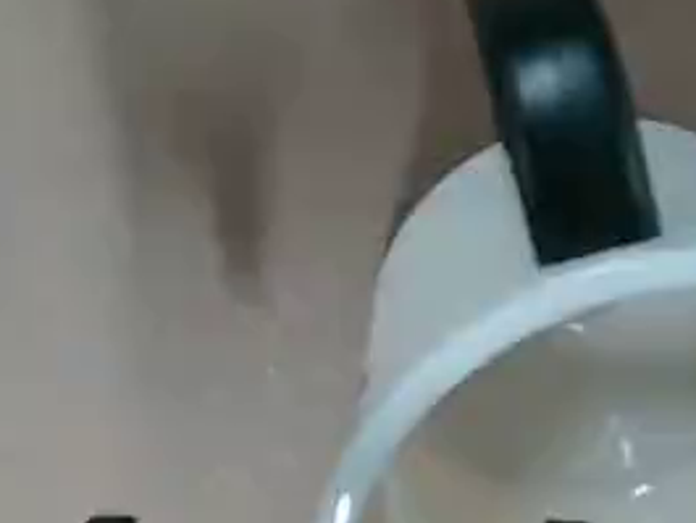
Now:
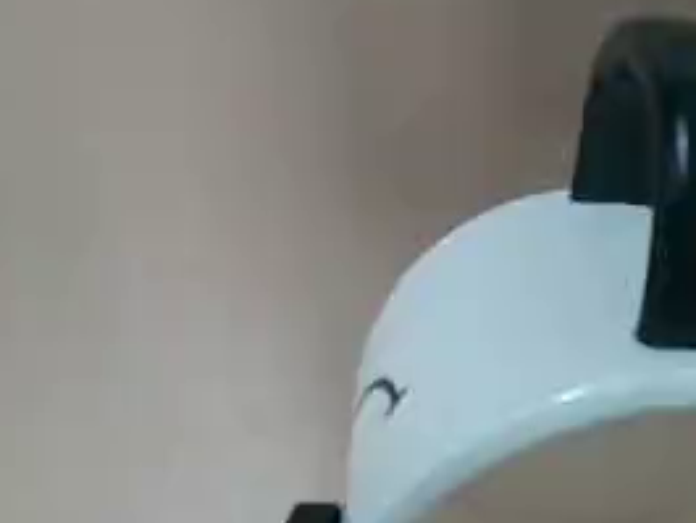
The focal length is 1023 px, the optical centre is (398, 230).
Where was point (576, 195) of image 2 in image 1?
moved
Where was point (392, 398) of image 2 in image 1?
moved
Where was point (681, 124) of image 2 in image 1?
moved
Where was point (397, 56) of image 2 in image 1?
out of view
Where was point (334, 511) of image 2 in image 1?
on the gripper
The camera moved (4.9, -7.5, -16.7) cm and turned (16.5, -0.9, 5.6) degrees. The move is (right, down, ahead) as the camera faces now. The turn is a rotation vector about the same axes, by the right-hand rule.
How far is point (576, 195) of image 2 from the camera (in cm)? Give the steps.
Same point in image 1: it moved, so can't triangulate
Estimated depth ~ 16.1 cm
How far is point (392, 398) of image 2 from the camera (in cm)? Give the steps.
Same point in image 1: it moved, so can't triangulate
Estimated depth ~ 13.6 cm
